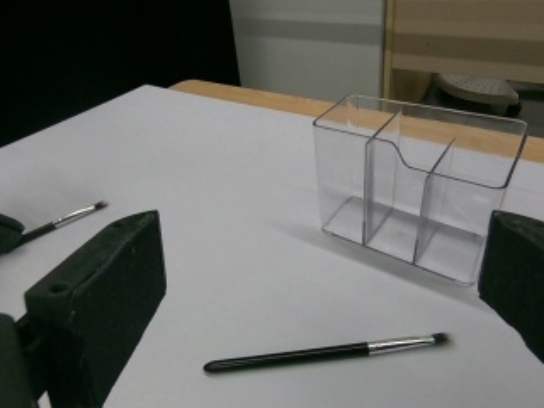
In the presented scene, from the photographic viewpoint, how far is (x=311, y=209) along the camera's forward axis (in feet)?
1.13

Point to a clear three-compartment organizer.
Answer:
(417, 179)

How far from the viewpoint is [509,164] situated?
0.24 metres

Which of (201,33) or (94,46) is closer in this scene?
(94,46)

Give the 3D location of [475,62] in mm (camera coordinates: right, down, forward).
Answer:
(728, -509, 1284)

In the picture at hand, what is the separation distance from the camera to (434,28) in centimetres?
130.0

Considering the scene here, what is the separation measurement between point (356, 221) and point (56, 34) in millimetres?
1280

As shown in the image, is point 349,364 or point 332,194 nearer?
point 349,364

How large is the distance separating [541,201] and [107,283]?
0.36 meters

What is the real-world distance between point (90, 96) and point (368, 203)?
1.32 m

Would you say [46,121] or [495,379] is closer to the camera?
[495,379]

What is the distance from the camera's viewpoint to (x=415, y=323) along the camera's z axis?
0.24m

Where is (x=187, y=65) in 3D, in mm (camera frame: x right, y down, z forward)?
(-369, -613, 1647)

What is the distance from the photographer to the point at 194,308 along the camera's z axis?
27.0 centimetres

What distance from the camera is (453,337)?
0.22 meters

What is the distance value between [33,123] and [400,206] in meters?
1.29

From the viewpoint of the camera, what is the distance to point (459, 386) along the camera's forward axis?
0.660 ft

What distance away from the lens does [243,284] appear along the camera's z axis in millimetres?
282
